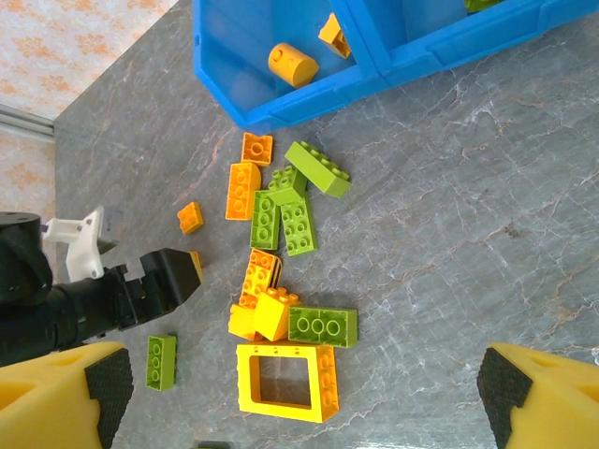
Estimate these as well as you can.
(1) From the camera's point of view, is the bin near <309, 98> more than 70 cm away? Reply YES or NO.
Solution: NO.
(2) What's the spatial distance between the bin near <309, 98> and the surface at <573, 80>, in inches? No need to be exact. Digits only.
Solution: 8
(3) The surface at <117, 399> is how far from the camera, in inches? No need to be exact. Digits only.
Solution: 3
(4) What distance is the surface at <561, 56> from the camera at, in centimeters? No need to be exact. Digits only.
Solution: 27
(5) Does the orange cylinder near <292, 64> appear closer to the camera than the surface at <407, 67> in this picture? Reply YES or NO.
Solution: NO.
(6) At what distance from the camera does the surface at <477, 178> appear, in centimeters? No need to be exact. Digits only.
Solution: 29
